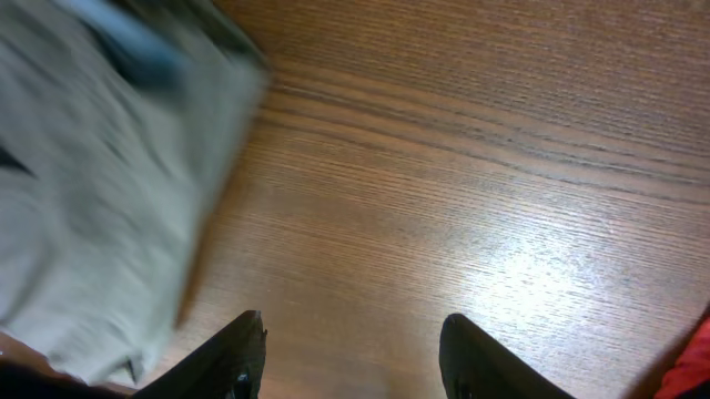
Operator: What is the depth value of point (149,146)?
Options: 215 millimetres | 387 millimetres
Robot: 215 millimetres
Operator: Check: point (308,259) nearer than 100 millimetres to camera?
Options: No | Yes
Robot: No
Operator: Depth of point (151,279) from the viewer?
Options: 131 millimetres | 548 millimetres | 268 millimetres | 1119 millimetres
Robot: 268 millimetres
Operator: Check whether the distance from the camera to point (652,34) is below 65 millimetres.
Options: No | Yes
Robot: No
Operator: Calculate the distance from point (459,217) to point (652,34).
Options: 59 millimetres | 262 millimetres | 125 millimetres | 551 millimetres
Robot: 125 millimetres
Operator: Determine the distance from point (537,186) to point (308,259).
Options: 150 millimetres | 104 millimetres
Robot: 150 millimetres
